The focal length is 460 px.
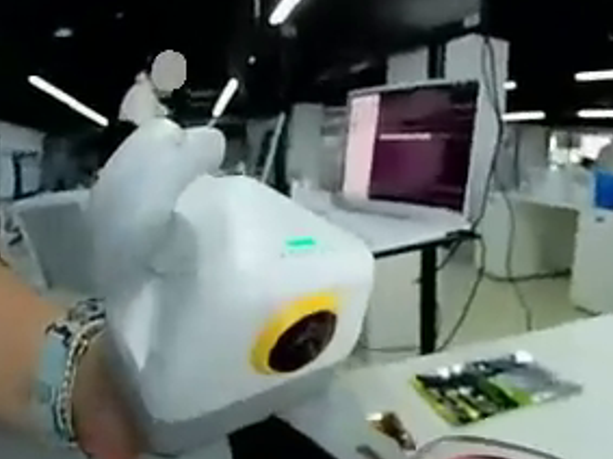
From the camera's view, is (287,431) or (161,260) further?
(287,431)

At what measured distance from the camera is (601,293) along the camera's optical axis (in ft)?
7.808

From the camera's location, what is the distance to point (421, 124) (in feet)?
2.524

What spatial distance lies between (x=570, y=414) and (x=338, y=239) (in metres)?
0.372

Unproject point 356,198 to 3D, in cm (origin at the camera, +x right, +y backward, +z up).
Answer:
(9.8, -91.6, 6.2)

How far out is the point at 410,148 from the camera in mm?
790

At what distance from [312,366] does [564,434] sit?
32.3 centimetres

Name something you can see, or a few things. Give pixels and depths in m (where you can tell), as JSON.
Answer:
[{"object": "bracelet", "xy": [61, 379]}, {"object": "green packet", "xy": [490, 386], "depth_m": 0.430}]

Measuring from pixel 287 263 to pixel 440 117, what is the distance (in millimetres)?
688

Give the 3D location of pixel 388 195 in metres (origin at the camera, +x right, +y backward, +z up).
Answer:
(0.149, -0.836, 0.062)

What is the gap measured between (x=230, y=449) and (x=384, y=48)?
76.0cm

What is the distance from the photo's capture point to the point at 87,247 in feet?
0.365

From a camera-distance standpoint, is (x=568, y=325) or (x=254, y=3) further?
(x=254, y=3)

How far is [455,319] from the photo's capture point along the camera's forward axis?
103.96 inches

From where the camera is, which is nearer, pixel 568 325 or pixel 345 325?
pixel 345 325

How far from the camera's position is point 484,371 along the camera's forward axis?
18.37 inches

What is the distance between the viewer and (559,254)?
334.7 cm

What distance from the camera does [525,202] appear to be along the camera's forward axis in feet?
10.843
